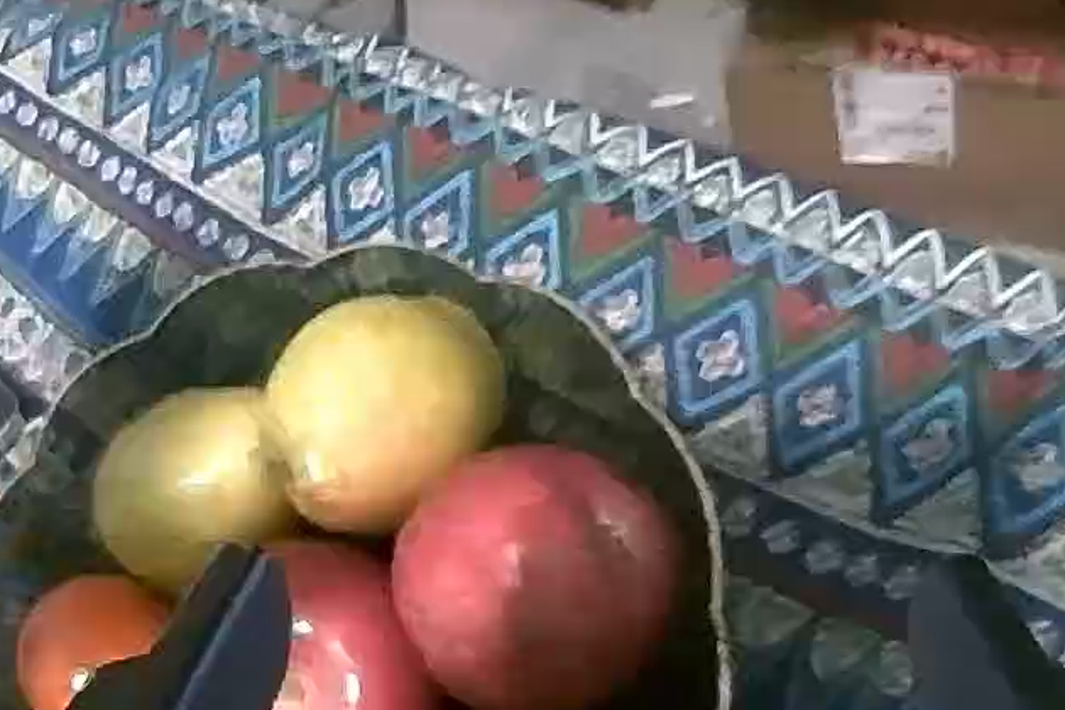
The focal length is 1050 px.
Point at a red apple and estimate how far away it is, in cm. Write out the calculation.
Position in the image: (529, 568)
Opposite edges: (421, 502), (647, 665)
Apparent span = sqrt((647 - 421)^2 + (665 - 502)^2) = 279 px
Actual span ≈ 6.6 cm
Depth = focal length * actual span / apparent span = 1050 * 6.6 / 279 = 24.8 cm
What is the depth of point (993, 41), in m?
0.644
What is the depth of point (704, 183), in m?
0.337
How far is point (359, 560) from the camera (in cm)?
26.4
